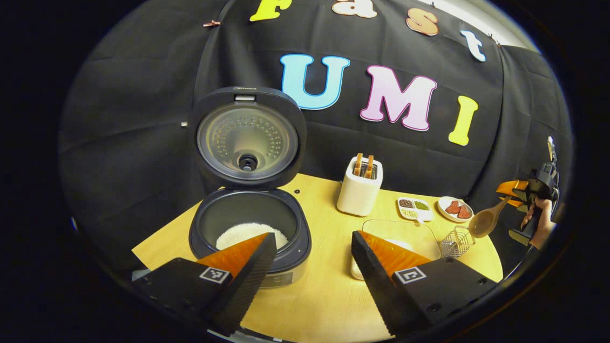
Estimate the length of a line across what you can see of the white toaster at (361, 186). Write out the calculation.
Real size ≈ 11.6 cm
Endpoints: (343, 181), (378, 191)
Size in the image = √((378 − 343)² + (191 − 181)²) = 36 px
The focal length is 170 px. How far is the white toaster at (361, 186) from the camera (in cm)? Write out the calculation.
Depth = focal length × real size / size in the image = 170 × 11.6 / 36 = 54.8 cm
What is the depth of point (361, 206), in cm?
53.4
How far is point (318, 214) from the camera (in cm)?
55.4
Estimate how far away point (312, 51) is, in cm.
67.6
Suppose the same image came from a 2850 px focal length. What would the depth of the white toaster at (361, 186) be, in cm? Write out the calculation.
Depth = focal length × real size / size in the image = 2850 × 11.6 / 36 = 918.3 cm
